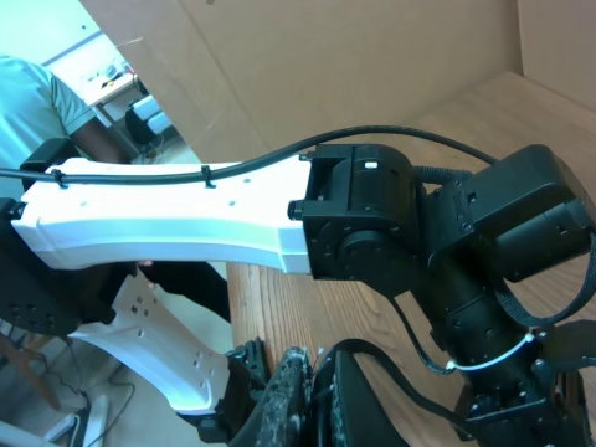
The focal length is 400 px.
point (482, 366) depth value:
246 millimeters
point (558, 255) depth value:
209 millimeters
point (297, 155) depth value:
263 millimeters
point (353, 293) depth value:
696 millimeters
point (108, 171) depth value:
286 millimeters
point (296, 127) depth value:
952 millimeters
